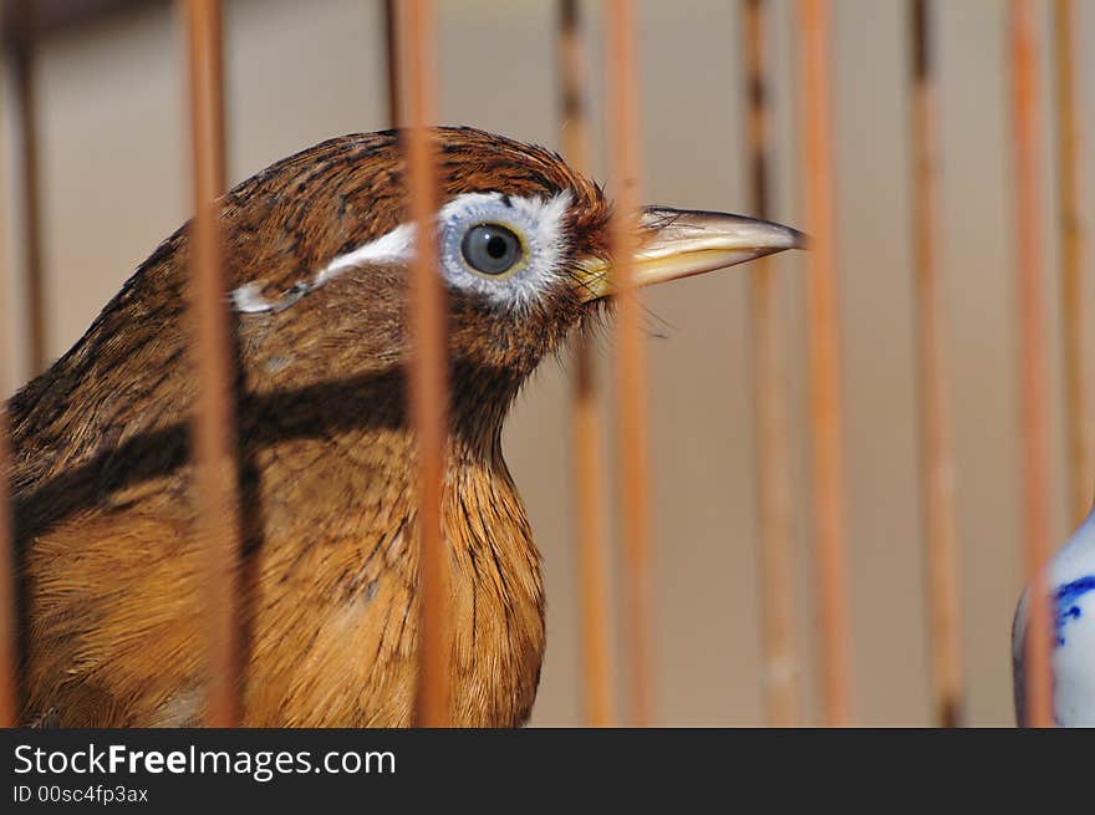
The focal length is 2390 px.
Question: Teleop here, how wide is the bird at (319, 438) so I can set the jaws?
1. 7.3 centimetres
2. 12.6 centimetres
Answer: 1

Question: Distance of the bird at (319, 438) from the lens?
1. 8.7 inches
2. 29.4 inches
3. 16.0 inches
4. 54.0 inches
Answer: 1

